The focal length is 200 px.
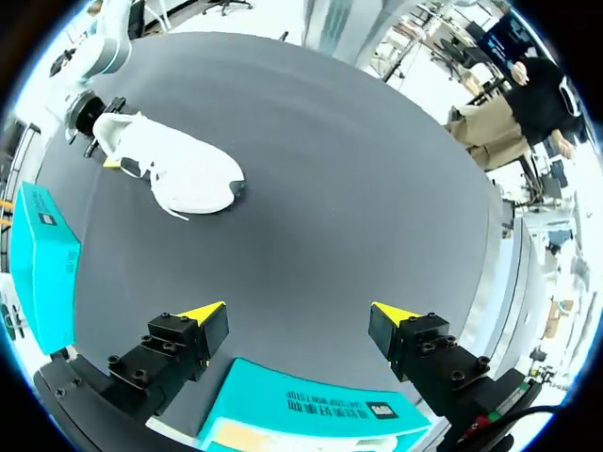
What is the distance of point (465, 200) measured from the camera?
1.212 feet

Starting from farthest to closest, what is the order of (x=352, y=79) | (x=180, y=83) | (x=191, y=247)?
1. (x=352, y=79)
2. (x=180, y=83)
3. (x=191, y=247)

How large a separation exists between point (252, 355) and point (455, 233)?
0.476m

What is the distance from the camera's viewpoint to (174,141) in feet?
0.657

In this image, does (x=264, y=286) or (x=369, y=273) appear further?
(x=369, y=273)

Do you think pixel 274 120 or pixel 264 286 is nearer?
pixel 264 286

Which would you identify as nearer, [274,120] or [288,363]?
[288,363]

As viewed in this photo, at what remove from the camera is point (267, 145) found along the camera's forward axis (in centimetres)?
30.0

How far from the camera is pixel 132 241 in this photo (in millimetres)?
248

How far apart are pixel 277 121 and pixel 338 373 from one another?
1.494 ft

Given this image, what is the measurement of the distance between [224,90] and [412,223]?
0.443 meters

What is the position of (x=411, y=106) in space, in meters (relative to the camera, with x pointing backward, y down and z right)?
(-0.371, -0.312, 0.280)

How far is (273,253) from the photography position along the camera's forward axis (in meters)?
0.285

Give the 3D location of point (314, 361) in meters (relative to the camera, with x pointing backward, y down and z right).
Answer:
(-0.276, 0.214, 0.024)

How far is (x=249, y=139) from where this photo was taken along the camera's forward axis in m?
0.297

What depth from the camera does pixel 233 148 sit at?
0.291m

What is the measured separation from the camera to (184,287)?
0.258 meters

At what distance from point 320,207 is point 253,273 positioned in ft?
0.461

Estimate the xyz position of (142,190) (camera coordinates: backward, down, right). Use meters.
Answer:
(-0.259, -0.069, -0.270)

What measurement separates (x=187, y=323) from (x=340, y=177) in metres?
0.298

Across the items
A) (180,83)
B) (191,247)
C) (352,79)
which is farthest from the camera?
(352,79)

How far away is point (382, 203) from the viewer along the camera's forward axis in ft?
1.054

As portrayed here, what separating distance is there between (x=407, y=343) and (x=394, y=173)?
1.109ft
